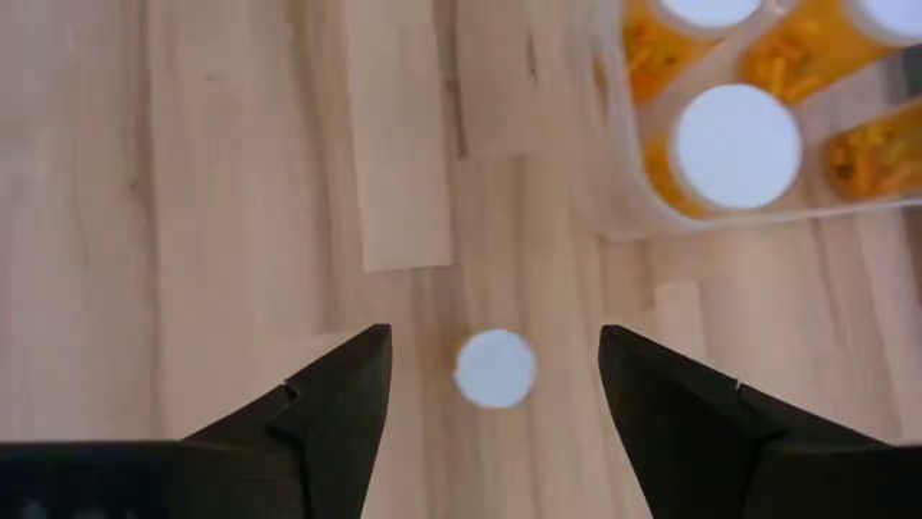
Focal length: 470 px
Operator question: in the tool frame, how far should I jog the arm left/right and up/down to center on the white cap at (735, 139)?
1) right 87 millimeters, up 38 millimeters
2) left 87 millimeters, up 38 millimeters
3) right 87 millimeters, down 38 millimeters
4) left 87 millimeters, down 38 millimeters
1) right 87 millimeters, up 38 millimeters
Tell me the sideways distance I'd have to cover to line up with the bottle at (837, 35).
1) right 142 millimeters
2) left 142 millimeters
1) right 142 millimeters
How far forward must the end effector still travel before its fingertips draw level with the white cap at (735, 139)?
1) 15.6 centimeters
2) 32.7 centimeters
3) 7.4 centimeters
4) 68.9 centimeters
3) 7.4 centimeters
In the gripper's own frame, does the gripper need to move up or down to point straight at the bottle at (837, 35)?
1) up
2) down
1) up
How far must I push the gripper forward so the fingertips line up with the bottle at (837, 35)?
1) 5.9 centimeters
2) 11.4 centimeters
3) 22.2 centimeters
2) 11.4 centimeters
